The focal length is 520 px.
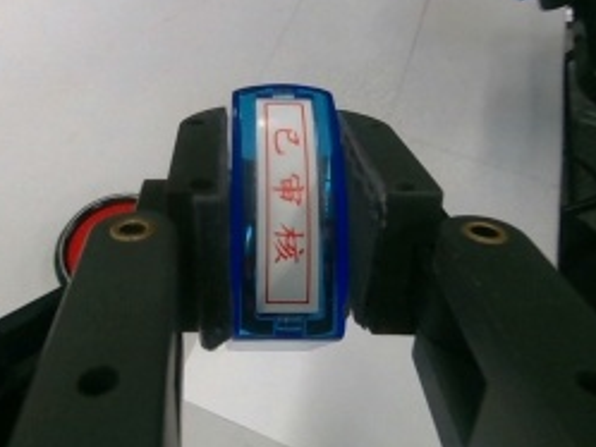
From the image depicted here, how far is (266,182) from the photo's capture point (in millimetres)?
96

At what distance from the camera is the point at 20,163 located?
287 mm

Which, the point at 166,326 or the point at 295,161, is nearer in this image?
the point at 166,326

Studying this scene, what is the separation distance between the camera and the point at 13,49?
338 mm

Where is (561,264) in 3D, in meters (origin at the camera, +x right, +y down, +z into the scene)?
(0.144, 0.022, 0.302)

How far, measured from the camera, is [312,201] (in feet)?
0.316

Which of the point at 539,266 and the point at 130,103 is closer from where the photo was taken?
the point at 539,266

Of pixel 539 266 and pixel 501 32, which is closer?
pixel 539 266

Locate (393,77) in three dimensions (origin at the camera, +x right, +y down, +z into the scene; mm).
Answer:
(65, -101, 365)

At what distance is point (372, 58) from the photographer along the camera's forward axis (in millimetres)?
373

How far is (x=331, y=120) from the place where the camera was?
0.337 ft

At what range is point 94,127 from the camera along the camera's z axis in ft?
1.013

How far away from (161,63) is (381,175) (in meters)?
0.297

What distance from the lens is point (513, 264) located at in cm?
7.6

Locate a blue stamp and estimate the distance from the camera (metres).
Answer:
[288, 223], 0.095 metres

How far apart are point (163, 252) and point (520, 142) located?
320 millimetres

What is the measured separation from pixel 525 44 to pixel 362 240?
374 mm

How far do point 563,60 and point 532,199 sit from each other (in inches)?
5.60
